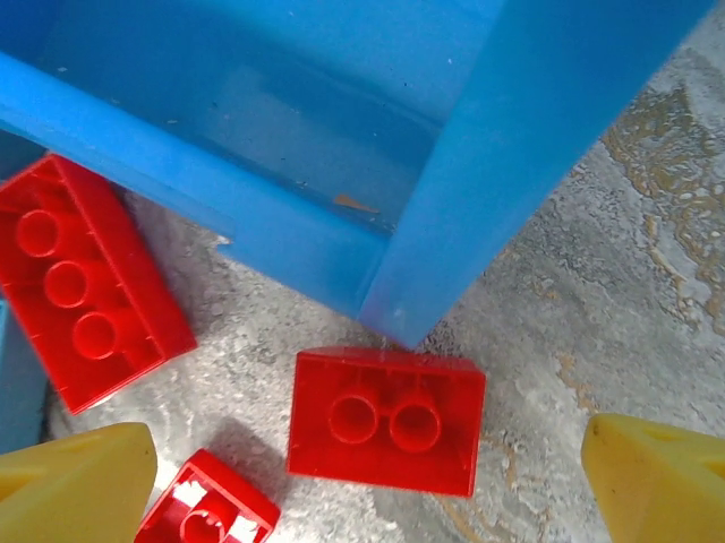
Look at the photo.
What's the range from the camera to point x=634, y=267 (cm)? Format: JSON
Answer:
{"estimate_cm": 12.8}
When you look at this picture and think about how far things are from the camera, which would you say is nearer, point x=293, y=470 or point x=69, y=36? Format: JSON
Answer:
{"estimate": "point x=293, y=470"}
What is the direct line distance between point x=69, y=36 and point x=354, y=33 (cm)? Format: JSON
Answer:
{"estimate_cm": 8.9}
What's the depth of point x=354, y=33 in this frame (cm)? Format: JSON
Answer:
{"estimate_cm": 13.1}
